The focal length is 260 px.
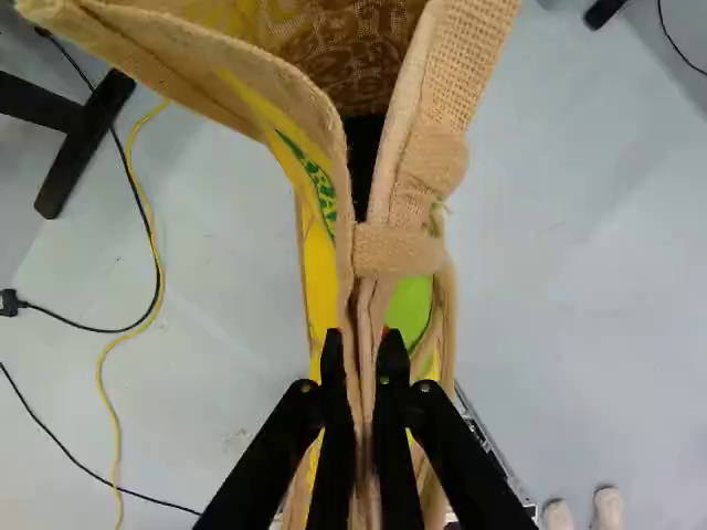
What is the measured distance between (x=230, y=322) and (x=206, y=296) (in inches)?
5.21

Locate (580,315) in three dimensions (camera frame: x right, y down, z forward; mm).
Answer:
(806, 149, 970)

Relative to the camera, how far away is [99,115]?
83.5cm

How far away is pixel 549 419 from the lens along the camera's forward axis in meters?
1.041

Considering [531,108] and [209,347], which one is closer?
[531,108]

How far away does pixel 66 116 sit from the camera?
0.739m

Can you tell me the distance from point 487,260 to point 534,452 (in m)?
0.828

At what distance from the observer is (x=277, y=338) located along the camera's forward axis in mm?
1004

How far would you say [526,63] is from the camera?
2.747 ft

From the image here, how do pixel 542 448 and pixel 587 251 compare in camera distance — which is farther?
pixel 542 448

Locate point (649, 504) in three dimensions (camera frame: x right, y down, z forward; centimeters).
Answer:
(124.6, 100.2, 106.5)

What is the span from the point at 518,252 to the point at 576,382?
576 mm

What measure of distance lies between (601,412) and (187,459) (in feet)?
5.616

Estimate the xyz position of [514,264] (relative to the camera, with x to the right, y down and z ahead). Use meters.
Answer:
(0.542, -0.038, 0.947)

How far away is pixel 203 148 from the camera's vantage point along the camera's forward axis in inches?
35.17

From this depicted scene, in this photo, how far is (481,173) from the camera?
0.897 meters

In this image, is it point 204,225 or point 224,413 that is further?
point 224,413

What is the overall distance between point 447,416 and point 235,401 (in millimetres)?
1176

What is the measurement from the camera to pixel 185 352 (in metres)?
1.017

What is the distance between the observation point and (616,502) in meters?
1.024

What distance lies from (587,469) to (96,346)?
2054 mm
